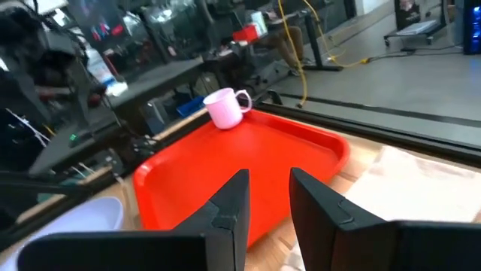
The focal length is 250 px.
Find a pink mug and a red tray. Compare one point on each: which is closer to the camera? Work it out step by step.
Pink mug: pixel (224, 106), depth ≈ 63.5 cm
Red tray: pixel (248, 161), depth ≈ 50.4 cm
Compare the depths: 50.4 < 63.5
Closer: red tray
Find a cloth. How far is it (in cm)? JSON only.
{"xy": [417, 181], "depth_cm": 30.6}
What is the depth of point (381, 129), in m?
0.408
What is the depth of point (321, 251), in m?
0.069
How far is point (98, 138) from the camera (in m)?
0.625
